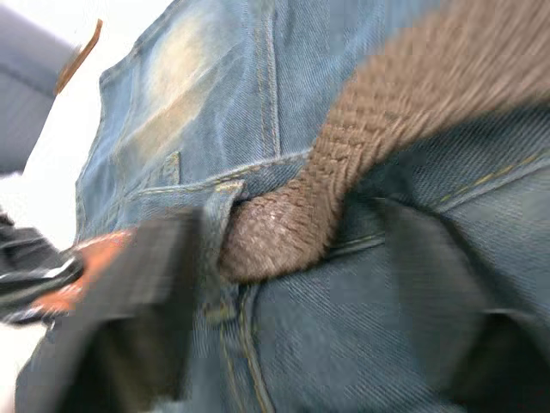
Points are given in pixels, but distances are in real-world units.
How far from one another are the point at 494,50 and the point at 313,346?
0.083m

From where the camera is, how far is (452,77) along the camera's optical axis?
0.228ft

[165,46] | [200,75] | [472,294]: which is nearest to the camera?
[472,294]

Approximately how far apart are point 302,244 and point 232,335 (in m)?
0.040

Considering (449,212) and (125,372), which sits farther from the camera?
(449,212)

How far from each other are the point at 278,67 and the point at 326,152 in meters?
0.078

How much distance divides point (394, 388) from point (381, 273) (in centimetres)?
2.8

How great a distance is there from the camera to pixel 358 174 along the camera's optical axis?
0.083 meters

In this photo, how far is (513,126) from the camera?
2.98 inches

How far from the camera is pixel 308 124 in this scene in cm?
12.6

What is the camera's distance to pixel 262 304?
107 mm

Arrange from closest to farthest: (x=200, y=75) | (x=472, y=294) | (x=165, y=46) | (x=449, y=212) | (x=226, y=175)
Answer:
(x=472, y=294), (x=449, y=212), (x=226, y=175), (x=200, y=75), (x=165, y=46)

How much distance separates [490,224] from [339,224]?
0.122 feet

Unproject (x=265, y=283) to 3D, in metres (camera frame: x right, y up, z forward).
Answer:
(-0.002, -0.026, 0.108)

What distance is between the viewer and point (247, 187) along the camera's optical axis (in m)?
0.126

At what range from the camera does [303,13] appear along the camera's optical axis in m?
0.149

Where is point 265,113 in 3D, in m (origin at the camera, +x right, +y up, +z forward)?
(-0.003, 0.037, 0.144)

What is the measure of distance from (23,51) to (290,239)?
1030mm

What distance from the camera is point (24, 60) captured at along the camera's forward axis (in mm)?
822

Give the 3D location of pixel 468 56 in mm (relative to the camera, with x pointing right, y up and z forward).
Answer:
(38, 28, 65)

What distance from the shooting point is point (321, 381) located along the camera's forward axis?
0.092 m

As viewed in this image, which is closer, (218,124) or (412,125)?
(412,125)

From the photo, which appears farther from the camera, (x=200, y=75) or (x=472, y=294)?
(x=200, y=75)
